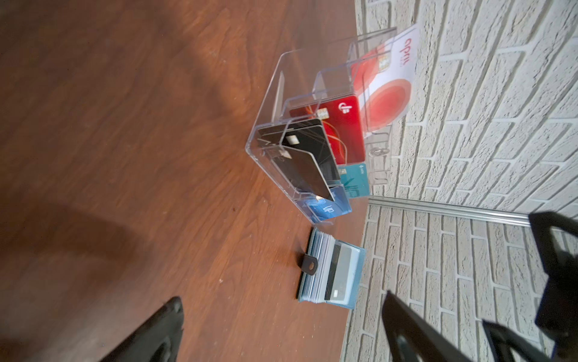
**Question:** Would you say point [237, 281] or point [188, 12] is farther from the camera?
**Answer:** point [237, 281]

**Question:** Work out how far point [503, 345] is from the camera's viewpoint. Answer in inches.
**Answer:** 5.5

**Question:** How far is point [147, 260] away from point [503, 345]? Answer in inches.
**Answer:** 9.3

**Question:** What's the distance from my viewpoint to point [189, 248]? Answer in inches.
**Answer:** 5.1

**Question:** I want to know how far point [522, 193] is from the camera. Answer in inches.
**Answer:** 25.9

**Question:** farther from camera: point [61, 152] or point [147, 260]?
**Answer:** point [147, 260]

